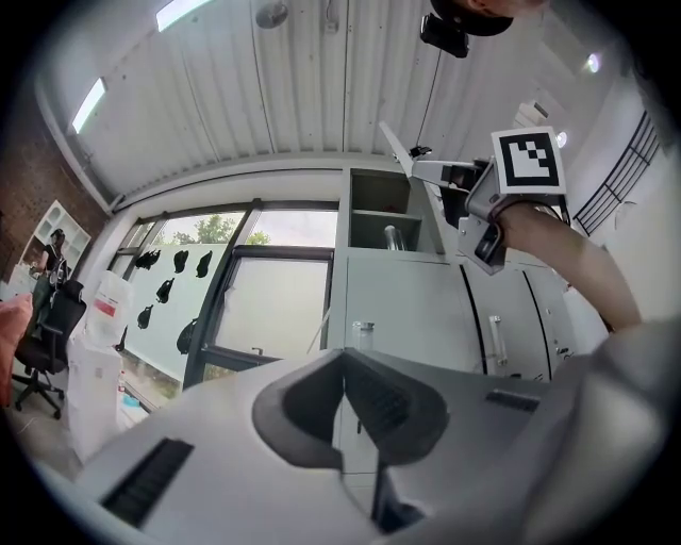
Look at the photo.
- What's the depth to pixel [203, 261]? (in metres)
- 1.182 m
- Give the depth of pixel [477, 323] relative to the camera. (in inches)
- 11.0 in
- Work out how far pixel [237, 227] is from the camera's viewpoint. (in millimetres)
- 1268 mm
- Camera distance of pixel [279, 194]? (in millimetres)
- 1478 mm
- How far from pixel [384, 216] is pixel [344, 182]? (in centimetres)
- 18.8 cm
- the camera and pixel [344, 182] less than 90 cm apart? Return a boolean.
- True
